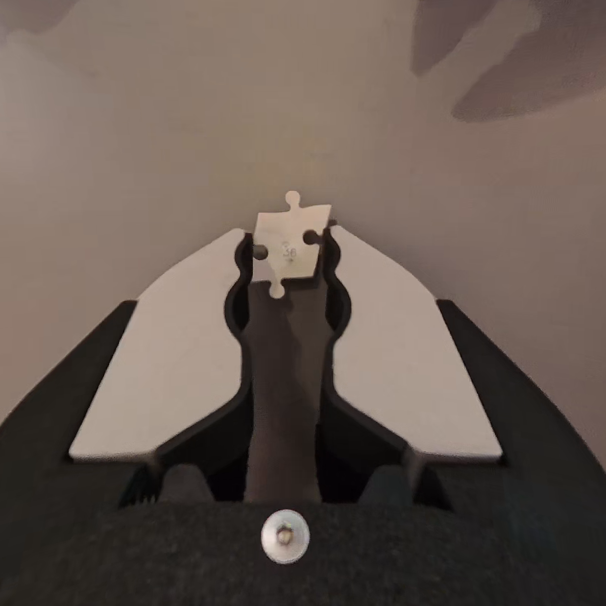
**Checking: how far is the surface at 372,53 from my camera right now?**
around 5.8 inches

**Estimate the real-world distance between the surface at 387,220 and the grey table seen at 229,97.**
around 3.3 inches

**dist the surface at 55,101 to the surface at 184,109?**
around 2.6 inches

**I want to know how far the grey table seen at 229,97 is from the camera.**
around 6.2 inches

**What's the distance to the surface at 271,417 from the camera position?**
around 5.9 inches

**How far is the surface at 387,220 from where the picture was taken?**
around 5.8 inches

